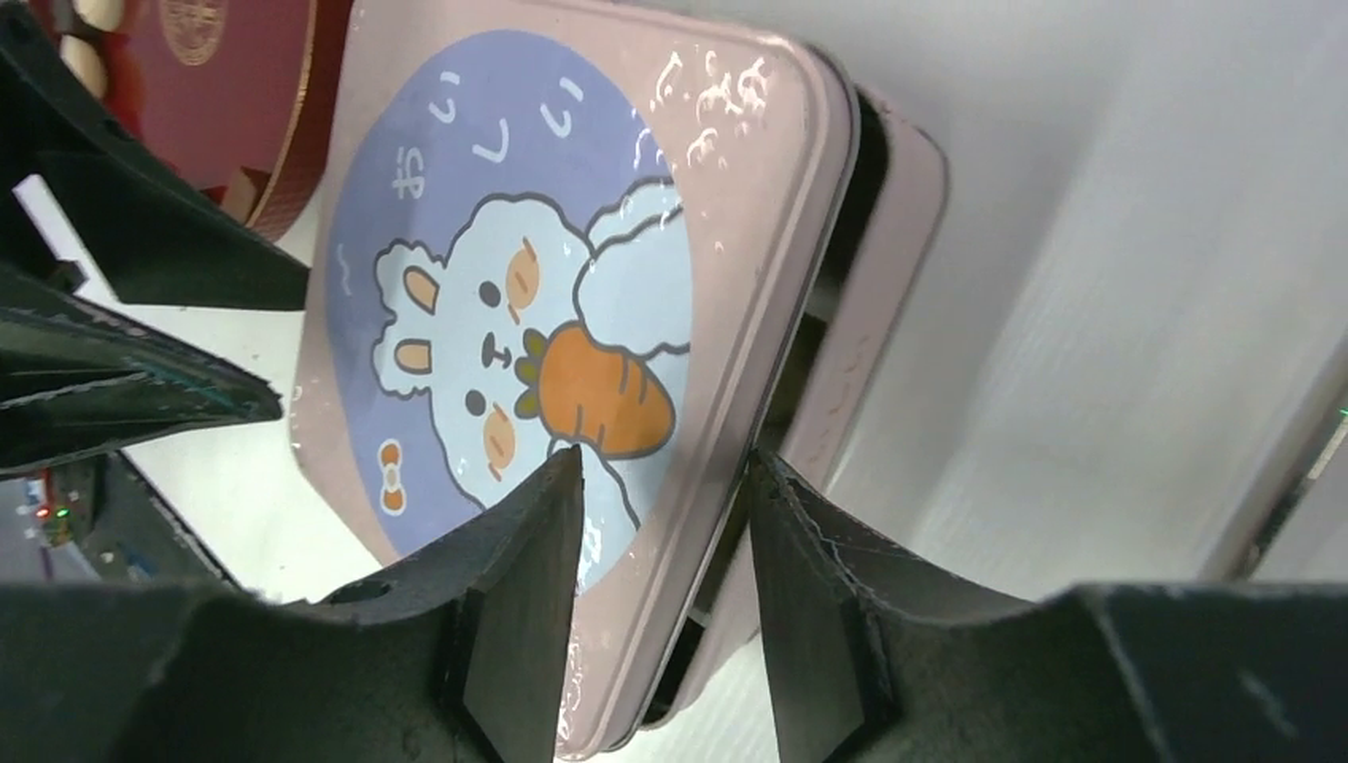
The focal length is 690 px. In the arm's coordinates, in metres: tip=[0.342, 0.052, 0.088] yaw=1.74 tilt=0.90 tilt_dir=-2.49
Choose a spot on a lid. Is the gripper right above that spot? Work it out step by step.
Lid: pixel (592, 158)
Spot straight below the gripper: (667, 459)
Offset right in the image: about -0.024 m
Offset up in the image: about 0.067 m
Image right, in the arm's axes = (cos(yaw), sin(yaw)) = (cos(1.74), sin(1.74)) = (-0.168, 0.986)
Image up, in the arm's axes = (-sin(yaw), cos(yaw)) = (-0.986, -0.168)
Move = offset right * image right + offset up * image up = -0.024 * (-0.168, 0.986) + 0.067 * (-0.986, -0.168) = (-0.062, -0.035) m
Target = tip + move = (0.342, 0.052) + (-0.062, -0.035) = (0.280, 0.017) m
Distance to move = sqrt((-0.062)^2 + (-0.035)^2) = 0.071 m
Lined up (within 0.02 m)? 0.071 >= 0.02, so no
